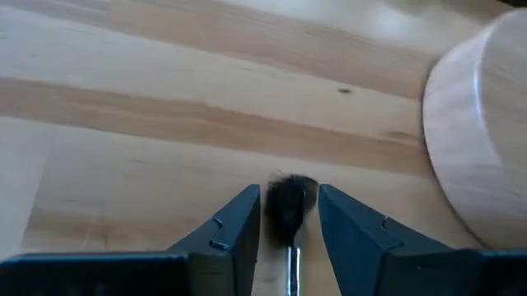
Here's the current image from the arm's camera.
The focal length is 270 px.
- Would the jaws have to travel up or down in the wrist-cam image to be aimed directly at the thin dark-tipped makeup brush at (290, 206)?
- down
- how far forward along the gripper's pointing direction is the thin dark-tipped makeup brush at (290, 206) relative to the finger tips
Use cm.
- 0.9 centimetres
